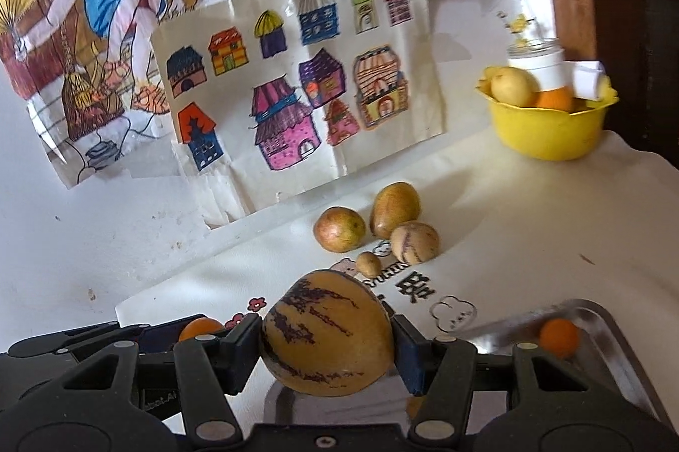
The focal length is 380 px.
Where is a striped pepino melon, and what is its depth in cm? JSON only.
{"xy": [328, 339], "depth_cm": 11.4}
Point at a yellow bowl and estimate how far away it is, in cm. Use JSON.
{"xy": [547, 129], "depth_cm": 40.3}
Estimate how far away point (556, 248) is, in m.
0.344
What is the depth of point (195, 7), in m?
0.337
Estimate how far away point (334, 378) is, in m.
0.113
